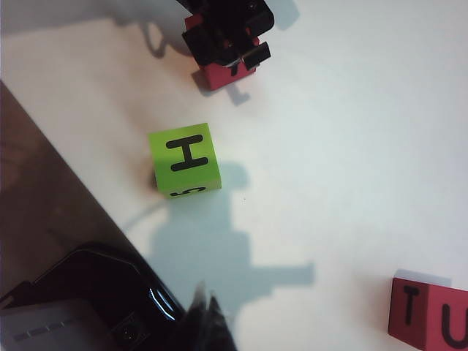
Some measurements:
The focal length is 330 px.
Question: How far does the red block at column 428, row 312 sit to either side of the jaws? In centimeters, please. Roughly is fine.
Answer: 15 cm right.

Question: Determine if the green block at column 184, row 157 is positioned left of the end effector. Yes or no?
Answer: Yes.

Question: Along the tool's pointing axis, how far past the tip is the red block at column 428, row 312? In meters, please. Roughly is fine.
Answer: About 0.10 m.

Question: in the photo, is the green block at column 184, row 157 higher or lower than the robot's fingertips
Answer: Higher.

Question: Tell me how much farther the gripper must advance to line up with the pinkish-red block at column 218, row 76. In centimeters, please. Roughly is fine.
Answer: About 26 cm.

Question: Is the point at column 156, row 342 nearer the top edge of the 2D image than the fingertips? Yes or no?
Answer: No.

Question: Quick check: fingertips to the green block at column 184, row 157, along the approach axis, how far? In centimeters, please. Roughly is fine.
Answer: About 18 cm.

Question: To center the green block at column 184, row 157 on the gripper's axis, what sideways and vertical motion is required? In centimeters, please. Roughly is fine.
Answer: 4 cm left; 5 cm down.

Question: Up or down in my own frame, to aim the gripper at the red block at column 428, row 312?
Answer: Down.

